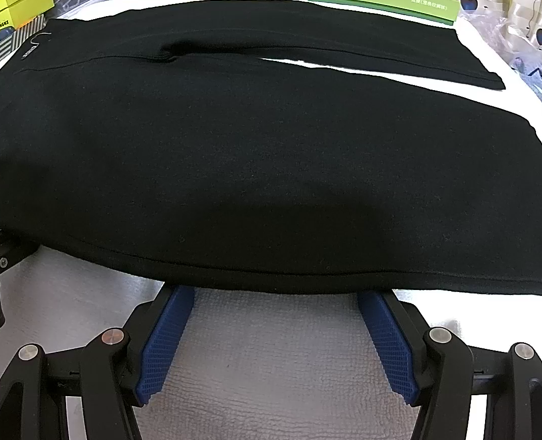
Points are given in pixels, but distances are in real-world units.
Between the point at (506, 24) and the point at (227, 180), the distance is 69.5 cm.
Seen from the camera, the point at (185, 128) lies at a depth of 17.2 cm.
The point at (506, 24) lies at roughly 41.2 cm from the camera.
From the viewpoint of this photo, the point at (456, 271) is 11.6 cm away.
